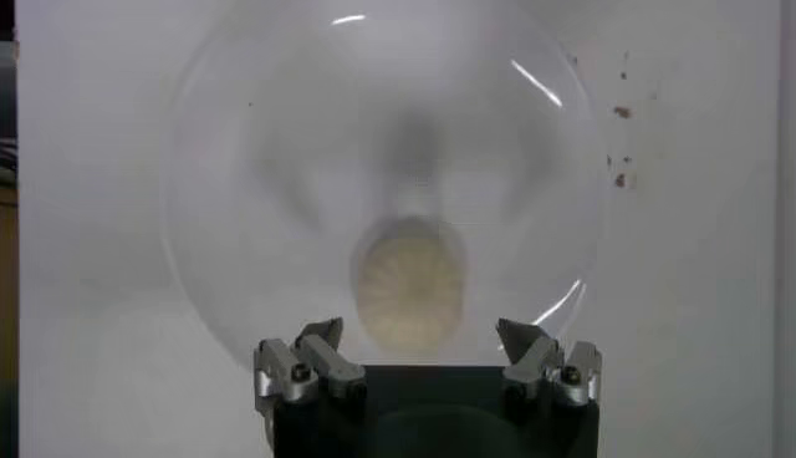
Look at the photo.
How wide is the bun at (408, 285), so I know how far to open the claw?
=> 7.9 cm.
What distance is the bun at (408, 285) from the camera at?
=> 30.3 cm.
